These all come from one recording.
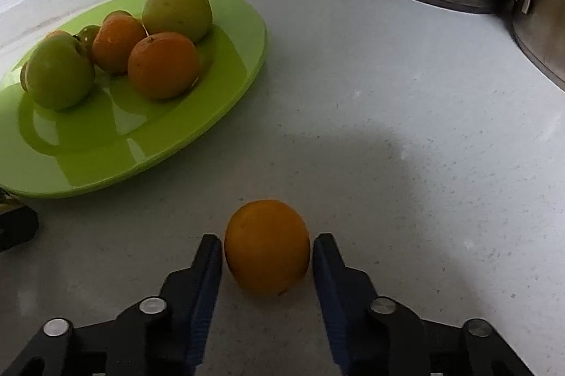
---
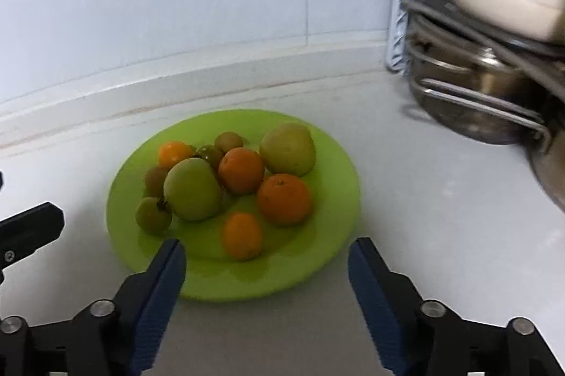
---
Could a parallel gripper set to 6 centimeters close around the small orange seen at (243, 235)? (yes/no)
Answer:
Yes.
